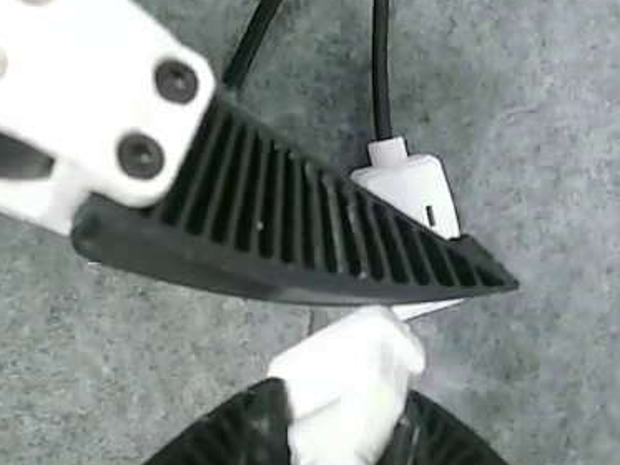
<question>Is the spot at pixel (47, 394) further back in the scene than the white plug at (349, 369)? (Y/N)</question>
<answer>Y.</answer>
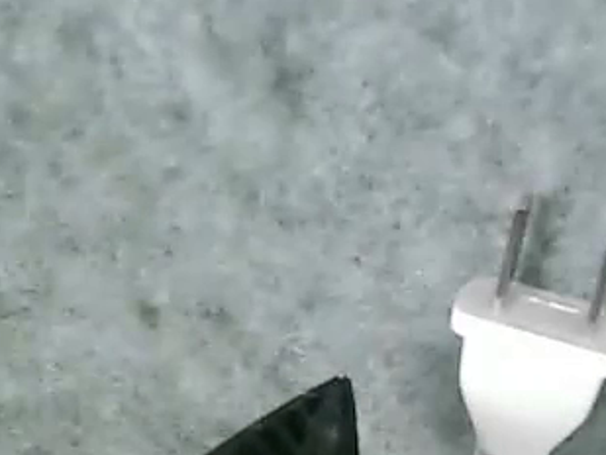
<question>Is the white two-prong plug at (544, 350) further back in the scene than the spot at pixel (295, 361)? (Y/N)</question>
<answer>N.</answer>
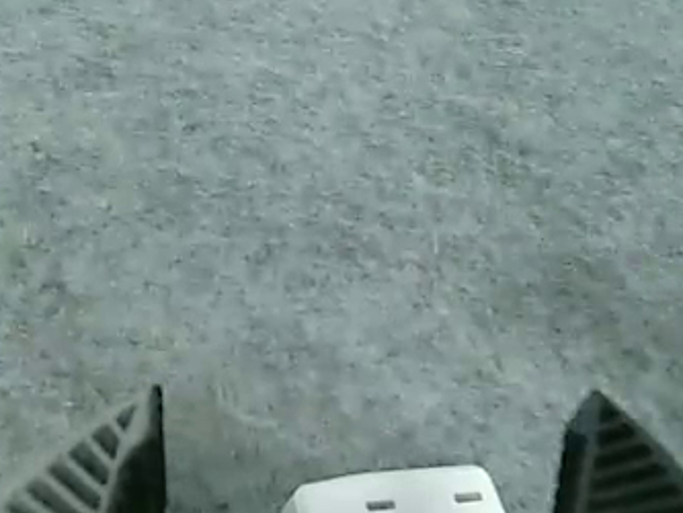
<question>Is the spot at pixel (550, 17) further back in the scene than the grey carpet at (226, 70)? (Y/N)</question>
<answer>Y.</answer>
